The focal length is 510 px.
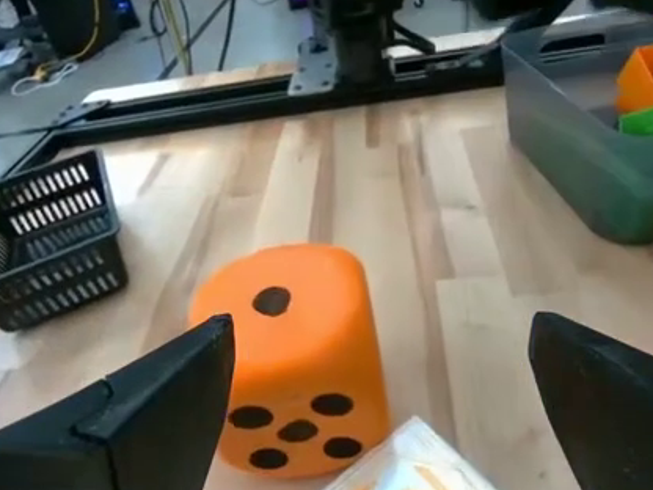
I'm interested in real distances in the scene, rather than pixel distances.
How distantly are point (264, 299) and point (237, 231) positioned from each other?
7.59 inches

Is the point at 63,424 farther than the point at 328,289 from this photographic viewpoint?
No

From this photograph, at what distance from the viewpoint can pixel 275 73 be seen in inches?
25.02

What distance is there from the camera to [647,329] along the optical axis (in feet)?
0.866

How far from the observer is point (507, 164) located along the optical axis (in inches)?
16.12

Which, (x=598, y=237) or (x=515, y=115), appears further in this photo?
(x=515, y=115)

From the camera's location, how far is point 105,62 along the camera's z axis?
3900 mm

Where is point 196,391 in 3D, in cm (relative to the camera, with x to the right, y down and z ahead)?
(-2.2, 2.4, 8.5)

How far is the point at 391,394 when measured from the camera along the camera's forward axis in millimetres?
264

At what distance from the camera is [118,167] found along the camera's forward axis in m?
0.532

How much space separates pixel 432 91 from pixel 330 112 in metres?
0.109

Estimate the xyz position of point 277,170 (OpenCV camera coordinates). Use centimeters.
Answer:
(-4.5, -6.8, 46.7)

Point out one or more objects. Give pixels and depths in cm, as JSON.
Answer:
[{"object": "orange die", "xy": [295, 349], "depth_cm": 19.5}]

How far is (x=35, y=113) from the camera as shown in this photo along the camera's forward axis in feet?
10.893

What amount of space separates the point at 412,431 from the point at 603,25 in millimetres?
394

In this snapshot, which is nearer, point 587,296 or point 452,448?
point 452,448

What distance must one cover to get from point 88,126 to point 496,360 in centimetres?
52.8

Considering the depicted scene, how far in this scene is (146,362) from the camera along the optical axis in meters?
0.082
